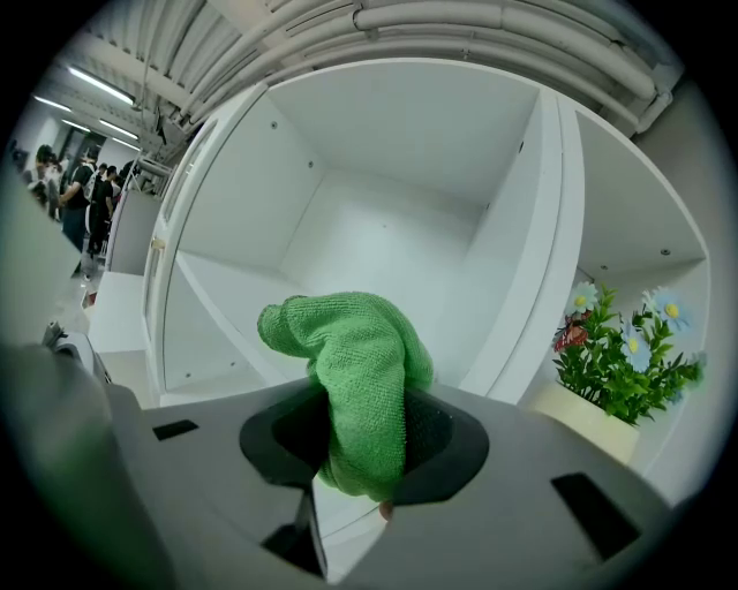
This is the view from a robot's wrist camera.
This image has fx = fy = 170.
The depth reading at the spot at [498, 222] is 14.8 cm.
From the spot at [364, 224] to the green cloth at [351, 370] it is 33.2 cm.
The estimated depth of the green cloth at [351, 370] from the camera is 7.8 cm.
